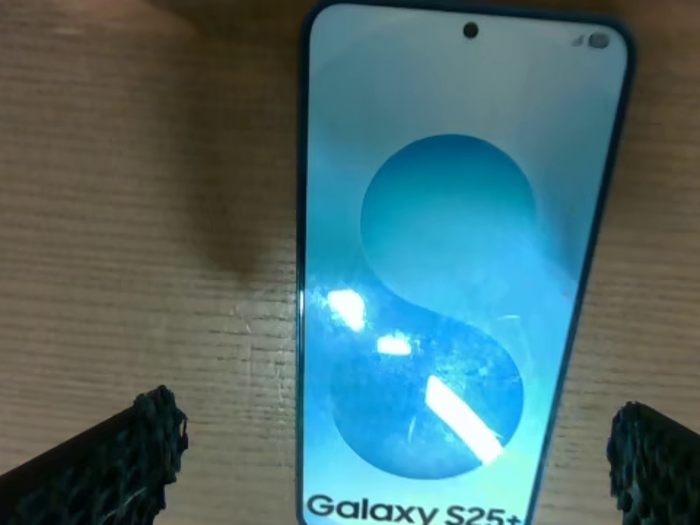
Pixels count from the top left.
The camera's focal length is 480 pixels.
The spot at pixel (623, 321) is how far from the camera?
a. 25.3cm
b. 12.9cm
b
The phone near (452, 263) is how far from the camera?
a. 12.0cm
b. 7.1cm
a
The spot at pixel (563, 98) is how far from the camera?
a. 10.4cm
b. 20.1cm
a
